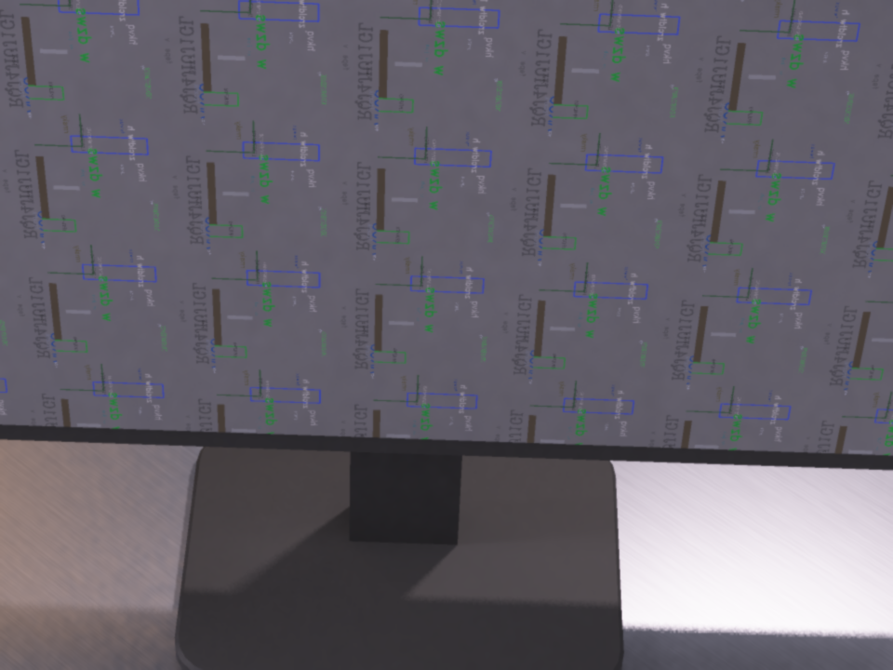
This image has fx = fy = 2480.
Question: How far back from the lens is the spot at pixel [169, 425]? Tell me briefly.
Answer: Somewhere near 1.188 metres.

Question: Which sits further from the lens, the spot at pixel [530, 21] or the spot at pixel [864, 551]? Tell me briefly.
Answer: The spot at pixel [864, 551] sits farther back.

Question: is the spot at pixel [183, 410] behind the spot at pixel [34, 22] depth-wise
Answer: yep

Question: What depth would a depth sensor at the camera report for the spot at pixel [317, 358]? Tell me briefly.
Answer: It's 1.156 metres away.

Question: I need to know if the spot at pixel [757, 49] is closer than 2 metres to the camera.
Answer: yep

